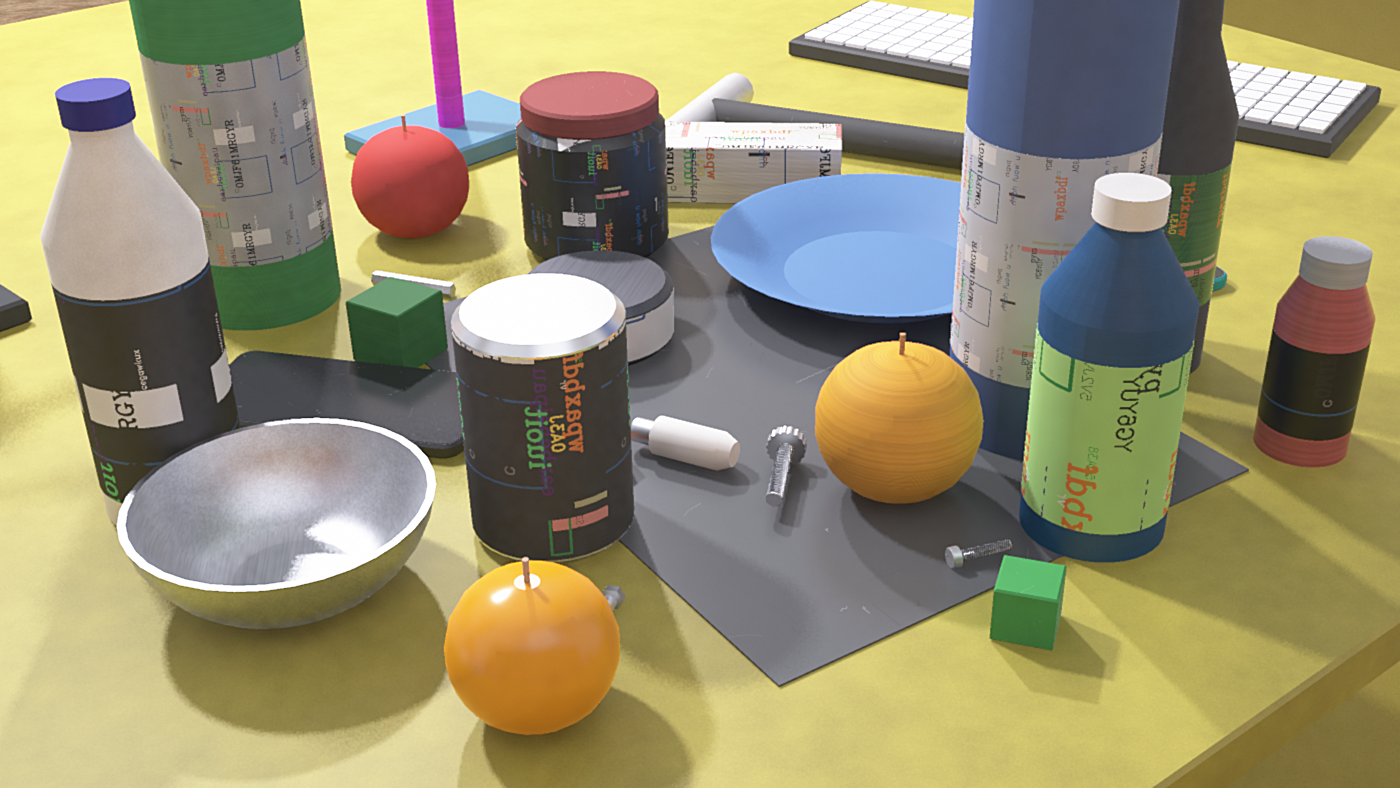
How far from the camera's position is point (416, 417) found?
808 mm

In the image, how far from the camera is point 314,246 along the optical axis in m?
0.913

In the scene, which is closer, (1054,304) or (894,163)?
(1054,304)

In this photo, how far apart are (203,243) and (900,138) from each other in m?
0.542

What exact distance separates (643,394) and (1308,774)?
1.088 metres

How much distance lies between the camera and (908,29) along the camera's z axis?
4.346 ft

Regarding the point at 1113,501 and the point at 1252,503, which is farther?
the point at 1252,503

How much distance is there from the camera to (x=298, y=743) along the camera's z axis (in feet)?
2.019

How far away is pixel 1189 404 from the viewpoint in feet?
2.705

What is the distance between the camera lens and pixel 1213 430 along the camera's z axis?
802mm

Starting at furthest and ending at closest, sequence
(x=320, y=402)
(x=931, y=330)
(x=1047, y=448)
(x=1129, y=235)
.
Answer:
1. (x=931, y=330)
2. (x=320, y=402)
3. (x=1047, y=448)
4. (x=1129, y=235)

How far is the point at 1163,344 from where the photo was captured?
0.654 metres

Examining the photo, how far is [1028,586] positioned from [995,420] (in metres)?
0.141

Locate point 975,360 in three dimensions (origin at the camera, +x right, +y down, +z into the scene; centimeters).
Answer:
(13.2, -1.6, 77.1)

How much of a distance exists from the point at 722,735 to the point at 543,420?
0.150 m

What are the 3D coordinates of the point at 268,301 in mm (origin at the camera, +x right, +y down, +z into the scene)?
(-242, -52, 907)

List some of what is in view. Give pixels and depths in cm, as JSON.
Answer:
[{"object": "plug", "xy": [687, 442], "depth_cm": 77.0}, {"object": "bottle", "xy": [1109, 381], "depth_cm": 66.1}]

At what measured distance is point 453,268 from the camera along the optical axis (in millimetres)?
980
